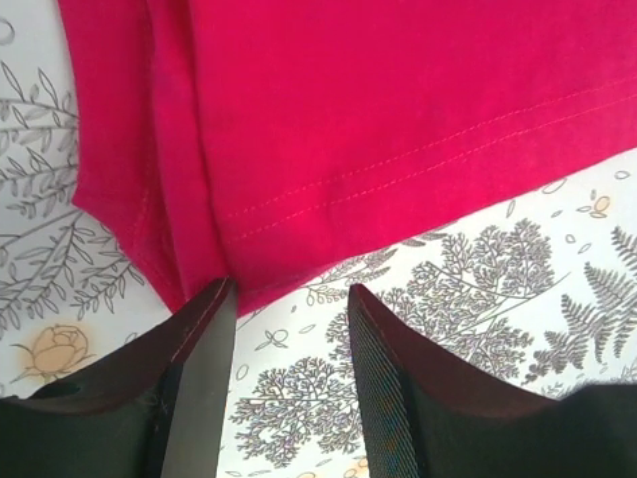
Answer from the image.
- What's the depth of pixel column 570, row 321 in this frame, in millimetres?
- ~261 mm
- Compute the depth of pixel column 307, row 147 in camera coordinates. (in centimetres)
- ~16 cm
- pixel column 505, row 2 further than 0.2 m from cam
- nope
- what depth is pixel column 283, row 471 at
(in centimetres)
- ~23 cm
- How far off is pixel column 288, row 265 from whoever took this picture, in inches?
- ~7 in
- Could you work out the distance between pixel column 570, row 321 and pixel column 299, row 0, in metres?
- ~0.20 m
